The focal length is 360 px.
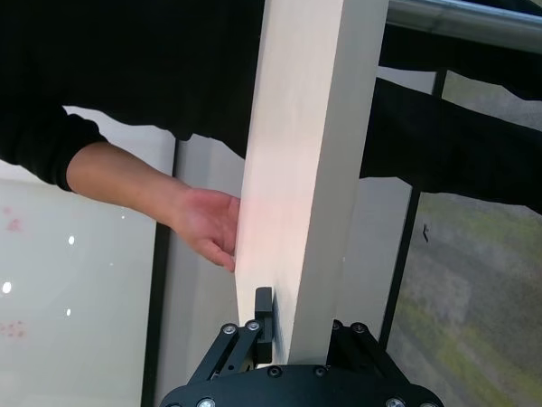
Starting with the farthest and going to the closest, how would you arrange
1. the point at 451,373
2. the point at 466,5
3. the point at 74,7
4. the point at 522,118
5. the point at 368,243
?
the point at 368,243, the point at 451,373, the point at 522,118, the point at 74,7, the point at 466,5

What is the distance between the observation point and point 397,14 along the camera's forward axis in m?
0.29

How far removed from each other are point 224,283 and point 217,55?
1.08 metres

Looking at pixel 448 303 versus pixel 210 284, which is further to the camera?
pixel 210 284

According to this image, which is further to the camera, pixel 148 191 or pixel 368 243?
pixel 368 243

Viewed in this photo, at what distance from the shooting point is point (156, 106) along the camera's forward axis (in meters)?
0.55

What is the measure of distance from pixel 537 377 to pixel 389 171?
698 millimetres

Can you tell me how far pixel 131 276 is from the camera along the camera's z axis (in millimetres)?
1377

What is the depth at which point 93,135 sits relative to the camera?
0.55 meters

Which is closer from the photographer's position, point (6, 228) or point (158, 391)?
point (6, 228)

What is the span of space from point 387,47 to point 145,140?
921 mm

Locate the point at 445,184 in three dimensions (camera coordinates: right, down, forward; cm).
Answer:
(32.5, -3.4, 65.7)

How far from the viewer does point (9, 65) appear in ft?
1.54

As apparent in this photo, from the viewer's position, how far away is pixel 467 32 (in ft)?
1.00

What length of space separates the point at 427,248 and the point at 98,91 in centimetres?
127.3

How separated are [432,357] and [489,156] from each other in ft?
3.10

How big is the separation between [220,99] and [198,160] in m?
0.80

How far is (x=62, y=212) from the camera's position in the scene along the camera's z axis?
1.30 meters

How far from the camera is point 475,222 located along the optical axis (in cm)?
114.6

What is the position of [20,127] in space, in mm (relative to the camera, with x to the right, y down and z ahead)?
(-369, -111, 516)

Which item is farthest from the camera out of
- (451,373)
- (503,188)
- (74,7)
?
(451,373)

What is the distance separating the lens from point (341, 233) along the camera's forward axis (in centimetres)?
13.1

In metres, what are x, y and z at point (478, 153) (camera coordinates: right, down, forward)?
(0.363, -0.088, 0.619)
